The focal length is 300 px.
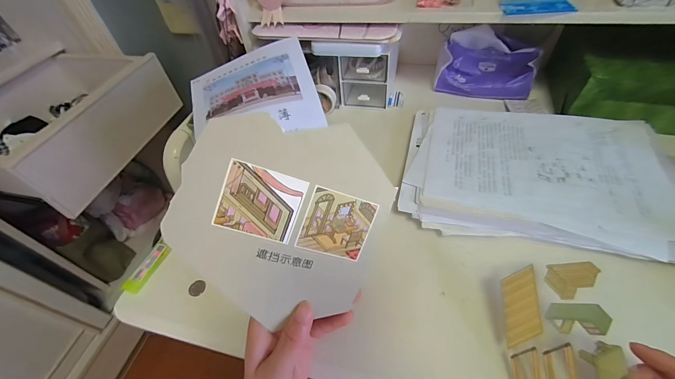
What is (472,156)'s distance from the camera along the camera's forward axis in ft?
1.32

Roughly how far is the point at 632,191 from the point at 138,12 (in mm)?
1068

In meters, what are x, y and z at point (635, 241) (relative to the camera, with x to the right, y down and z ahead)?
(0.303, 0.052, 0.305)

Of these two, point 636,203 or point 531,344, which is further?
point 636,203

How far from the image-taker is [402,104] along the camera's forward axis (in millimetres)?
524

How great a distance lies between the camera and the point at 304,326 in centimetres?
23.3

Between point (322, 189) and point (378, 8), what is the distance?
1.124 feet

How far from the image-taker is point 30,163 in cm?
51.6

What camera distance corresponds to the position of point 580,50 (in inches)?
17.77

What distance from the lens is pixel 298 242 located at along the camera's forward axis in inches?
8.77

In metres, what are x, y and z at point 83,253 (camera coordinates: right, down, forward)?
(-0.787, 0.199, 0.930)

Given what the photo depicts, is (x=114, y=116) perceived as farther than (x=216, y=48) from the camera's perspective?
Yes

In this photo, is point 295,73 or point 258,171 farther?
point 295,73

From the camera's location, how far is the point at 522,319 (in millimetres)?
263

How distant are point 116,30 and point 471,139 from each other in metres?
0.89

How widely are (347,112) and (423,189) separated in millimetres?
217

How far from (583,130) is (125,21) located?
39.86 inches

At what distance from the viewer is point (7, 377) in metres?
0.74

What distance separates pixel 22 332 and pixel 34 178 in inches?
21.10

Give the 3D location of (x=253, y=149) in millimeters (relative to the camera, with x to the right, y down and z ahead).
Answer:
(-56, -27, 201)

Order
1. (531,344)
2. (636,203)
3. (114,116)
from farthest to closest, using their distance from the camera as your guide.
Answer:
(114,116)
(636,203)
(531,344)

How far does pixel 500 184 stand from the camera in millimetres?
366

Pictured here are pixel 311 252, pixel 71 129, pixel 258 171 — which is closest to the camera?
pixel 258 171
